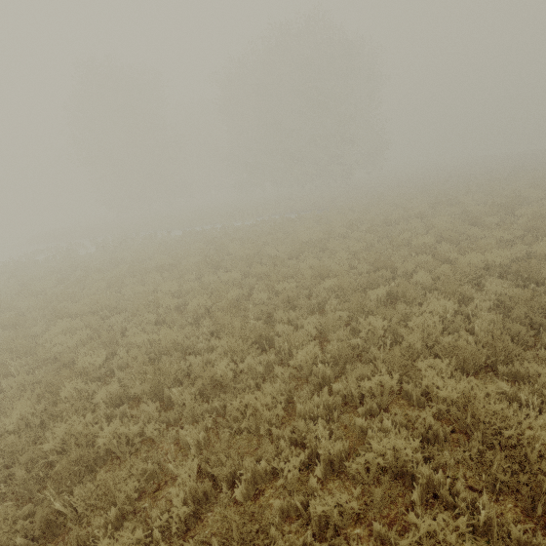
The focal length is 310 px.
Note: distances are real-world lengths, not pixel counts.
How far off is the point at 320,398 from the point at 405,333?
7.72 feet

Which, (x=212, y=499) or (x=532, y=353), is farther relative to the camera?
(x=532, y=353)

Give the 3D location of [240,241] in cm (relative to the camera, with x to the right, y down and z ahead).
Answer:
(-163, -157, 1604)

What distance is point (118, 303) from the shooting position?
417 inches

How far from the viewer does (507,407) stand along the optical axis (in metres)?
3.67

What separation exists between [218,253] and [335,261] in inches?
221

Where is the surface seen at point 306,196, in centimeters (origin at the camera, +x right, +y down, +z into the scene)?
(344, -762, 3161)

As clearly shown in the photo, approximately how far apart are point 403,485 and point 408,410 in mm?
875

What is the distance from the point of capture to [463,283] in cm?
714

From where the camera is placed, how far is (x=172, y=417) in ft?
16.2

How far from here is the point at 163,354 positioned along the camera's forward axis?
22.5 ft

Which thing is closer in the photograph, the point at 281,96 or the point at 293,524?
the point at 293,524

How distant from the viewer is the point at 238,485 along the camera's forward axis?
11.2 feet

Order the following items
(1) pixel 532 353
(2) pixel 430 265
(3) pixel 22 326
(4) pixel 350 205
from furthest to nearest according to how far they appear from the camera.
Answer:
(4) pixel 350 205 > (3) pixel 22 326 > (2) pixel 430 265 > (1) pixel 532 353

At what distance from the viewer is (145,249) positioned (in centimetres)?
1867

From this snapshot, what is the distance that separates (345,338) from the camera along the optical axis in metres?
5.90

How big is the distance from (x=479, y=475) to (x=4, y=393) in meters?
8.57

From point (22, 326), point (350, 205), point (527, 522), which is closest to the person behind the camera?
point (527, 522)

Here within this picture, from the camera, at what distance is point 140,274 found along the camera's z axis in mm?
13867

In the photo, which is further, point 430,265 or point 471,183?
point 471,183
